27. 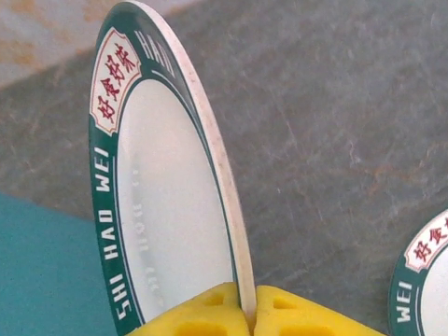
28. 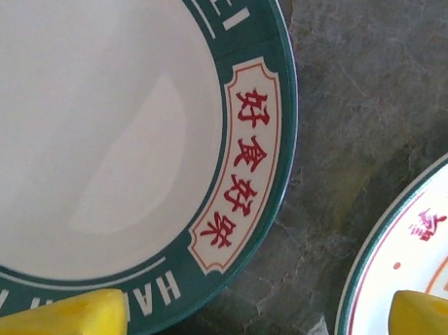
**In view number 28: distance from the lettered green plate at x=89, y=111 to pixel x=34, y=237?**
Looks like 60 mm.

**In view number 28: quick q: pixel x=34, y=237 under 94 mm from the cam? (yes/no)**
No.

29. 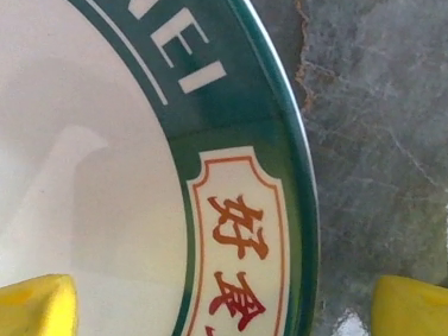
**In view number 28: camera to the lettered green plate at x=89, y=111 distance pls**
That's 152 mm.

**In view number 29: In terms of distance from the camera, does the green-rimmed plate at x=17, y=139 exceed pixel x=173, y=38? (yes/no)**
Yes.

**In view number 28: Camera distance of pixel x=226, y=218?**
It's 141 mm away.

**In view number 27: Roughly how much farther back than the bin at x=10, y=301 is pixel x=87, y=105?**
I'd say 225 mm.

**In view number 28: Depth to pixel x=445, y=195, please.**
Pixel x=445, y=195 sits about 125 mm away.

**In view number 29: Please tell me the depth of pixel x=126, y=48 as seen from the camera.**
It's roughly 88 mm from the lens.

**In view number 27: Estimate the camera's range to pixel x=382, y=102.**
Its depth is about 314 mm.

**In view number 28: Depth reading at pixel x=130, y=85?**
It's 148 mm away.

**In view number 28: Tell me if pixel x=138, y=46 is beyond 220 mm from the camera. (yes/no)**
No.

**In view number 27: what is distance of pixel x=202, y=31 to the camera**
Close to 422 mm.

